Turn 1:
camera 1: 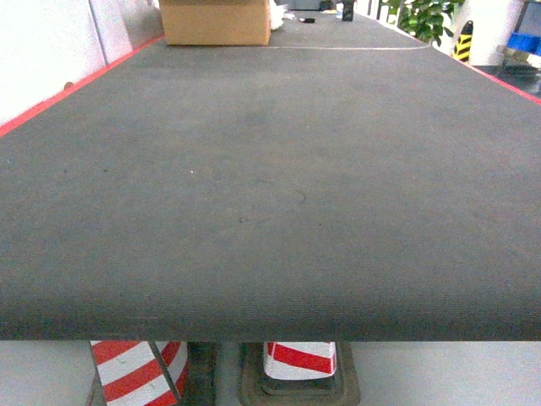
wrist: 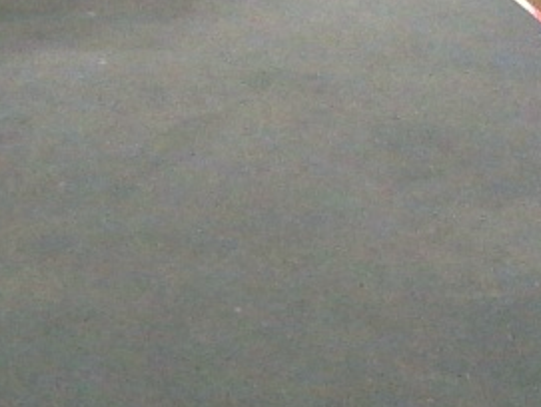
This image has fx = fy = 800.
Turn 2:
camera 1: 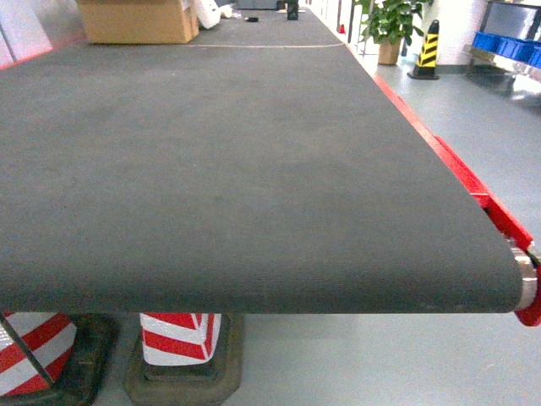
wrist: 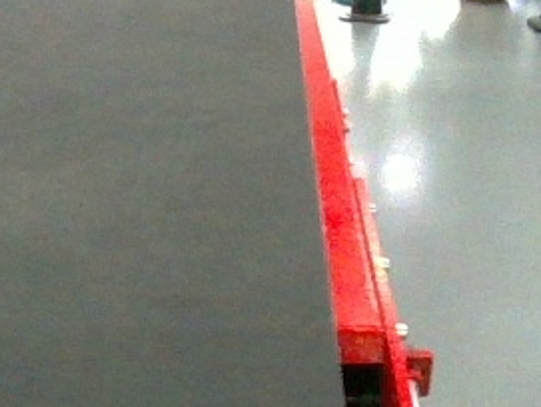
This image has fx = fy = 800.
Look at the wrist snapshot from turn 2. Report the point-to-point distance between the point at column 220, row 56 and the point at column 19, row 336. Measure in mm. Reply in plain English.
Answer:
Approximately 619 millimeters.
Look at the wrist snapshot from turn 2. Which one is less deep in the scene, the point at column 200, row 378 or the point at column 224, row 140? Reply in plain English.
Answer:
The point at column 200, row 378, it seems.
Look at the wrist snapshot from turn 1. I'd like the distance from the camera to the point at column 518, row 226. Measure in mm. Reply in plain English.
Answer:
Looks like 659 millimeters.
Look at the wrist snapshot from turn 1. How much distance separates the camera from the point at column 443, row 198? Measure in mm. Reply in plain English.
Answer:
Depth: 712 millimeters.
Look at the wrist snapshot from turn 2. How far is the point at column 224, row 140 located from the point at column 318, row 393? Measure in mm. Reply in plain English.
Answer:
Estimated: 398 millimeters.
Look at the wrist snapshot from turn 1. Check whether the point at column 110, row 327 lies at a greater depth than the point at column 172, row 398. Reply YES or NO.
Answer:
YES
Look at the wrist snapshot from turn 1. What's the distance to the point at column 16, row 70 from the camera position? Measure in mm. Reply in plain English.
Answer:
It's about 1098 millimeters away.
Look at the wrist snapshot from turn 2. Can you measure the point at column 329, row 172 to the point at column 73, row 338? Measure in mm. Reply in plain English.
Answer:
Somewhere around 304 millimeters.
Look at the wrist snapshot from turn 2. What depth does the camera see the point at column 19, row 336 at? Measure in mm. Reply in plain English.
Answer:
About 494 millimeters.
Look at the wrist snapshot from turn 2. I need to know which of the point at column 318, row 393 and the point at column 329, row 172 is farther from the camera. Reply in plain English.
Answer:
The point at column 329, row 172, by depth.
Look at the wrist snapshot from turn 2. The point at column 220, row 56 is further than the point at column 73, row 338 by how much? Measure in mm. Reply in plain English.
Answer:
Approximately 554 millimeters.
